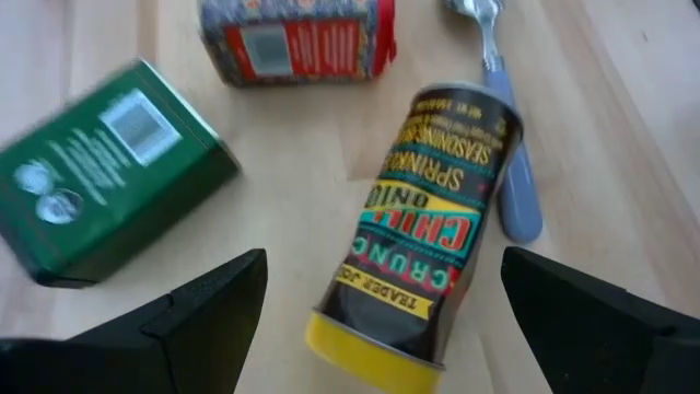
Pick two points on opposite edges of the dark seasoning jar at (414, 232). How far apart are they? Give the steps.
True size ≈ 4.3 cm
Opposite edges: (360, 214), (477, 254)
Size in the image = sqrt((477 - 360)^2 + (254 - 214)^2) = 124 px
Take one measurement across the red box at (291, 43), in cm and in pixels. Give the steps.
True size ≈ 8.8 cm
Opposite edges: (205, 43), (395, 43)
Size in the image = 395 - 205 = 190 px
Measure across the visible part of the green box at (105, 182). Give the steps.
True size ≈ 6.5 cm
Opposite edges: (54, 116), (152, 242)
Size in the image = sqrt((152 - 54)^2 + (242 - 116)^2) = 160 px
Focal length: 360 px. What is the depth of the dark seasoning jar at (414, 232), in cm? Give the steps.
Depth = focal length * true size / size in the image = 360 * 4.3 / 124 = 12.5 cm
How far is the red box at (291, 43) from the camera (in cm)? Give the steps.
Depth = focal length * true size / size in the image = 360 * 8.8 / 190 = 16.7 cm
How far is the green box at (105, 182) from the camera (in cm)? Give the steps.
Depth = focal length * true size / size in the image = 360 * 6.5 / 160 = 14.6 cm
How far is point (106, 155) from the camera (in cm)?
14.2
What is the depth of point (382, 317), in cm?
10.8
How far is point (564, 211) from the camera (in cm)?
17.4
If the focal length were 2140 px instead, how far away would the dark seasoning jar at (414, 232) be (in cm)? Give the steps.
Depth = focal length * true size / size in the image = 2140 * 4.3 / 124 = 74.2 cm
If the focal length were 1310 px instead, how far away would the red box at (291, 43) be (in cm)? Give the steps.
Depth = focal length * true size / size in the image = 1310 * 8.8 / 190 = 60.7 cm
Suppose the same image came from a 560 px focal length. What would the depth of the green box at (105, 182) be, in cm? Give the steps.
Depth = focal length * true size / size in the image = 560 * 6.5 / 160 = 22.8 cm
